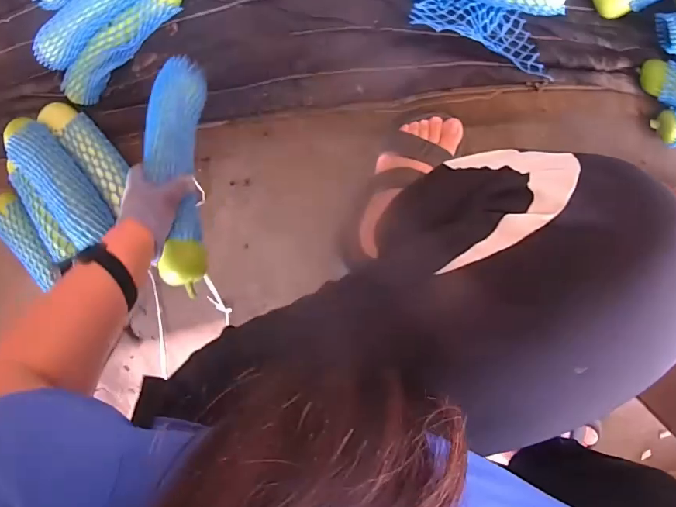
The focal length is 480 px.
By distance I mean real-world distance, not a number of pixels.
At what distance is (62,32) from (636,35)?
937mm

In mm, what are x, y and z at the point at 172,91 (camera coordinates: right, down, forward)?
(-212, -201, 552)

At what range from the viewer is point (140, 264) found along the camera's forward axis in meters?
0.485

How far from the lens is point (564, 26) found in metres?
0.635

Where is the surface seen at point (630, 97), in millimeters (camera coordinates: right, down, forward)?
(485, -238, 644)

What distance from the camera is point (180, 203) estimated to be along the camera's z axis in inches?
21.12

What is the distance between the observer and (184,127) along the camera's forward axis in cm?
55.5

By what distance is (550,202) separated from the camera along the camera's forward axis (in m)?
0.224

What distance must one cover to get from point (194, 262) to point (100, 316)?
0.528ft

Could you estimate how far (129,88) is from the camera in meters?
0.662

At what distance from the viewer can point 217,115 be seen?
66.5 cm

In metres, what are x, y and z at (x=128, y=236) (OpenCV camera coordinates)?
(-0.222, -0.013, 0.472)

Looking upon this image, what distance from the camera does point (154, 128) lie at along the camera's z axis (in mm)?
557

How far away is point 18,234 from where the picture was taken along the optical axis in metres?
0.652
